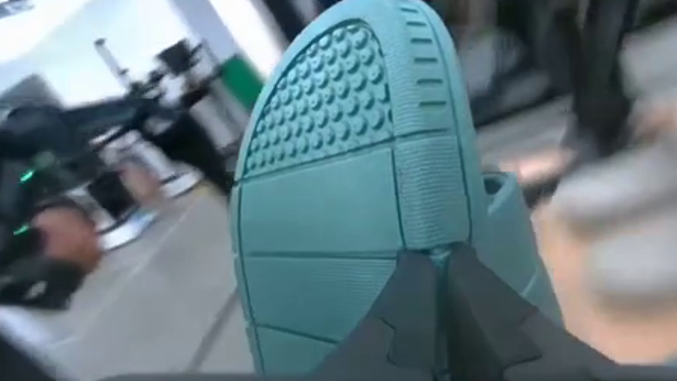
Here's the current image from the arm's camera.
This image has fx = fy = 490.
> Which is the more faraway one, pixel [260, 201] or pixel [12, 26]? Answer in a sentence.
For pixel [260, 201] versus pixel [12, 26], the deeper object is pixel [12, 26].
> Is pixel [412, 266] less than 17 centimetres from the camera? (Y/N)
Y
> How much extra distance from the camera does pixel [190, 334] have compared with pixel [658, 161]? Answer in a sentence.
The depth offset of pixel [190, 334] relative to pixel [658, 161] is 243.4 centimetres.
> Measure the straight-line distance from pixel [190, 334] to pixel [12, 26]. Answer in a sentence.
The Euclidean distance from pixel [190, 334] to pixel [12, 26] measures 399.5 centimetres.
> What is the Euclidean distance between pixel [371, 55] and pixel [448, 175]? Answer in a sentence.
The distance separating pixel [371, 55] and pixel [448, 175] is roughly 3.9 centimetres.
